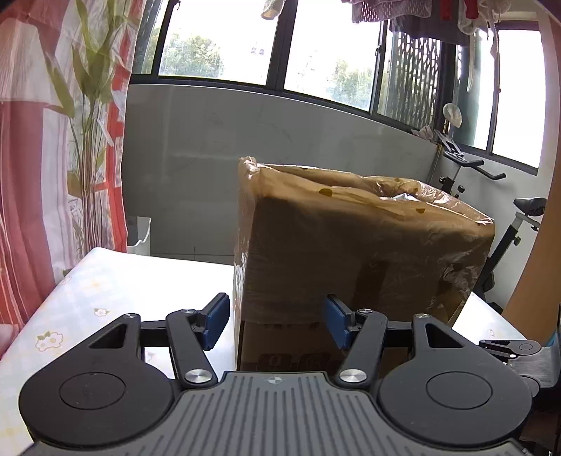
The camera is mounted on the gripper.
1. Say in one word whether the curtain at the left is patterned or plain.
Patterned
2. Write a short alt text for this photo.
Black gripper facing a large brown box indoors
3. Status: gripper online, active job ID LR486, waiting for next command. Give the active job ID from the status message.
Job ID LR486
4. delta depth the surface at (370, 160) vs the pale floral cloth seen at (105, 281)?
50 inches
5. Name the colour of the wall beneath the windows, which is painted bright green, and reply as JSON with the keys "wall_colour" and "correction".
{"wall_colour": "grey", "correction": "The wall beneath the windows is grey, not bright green."}
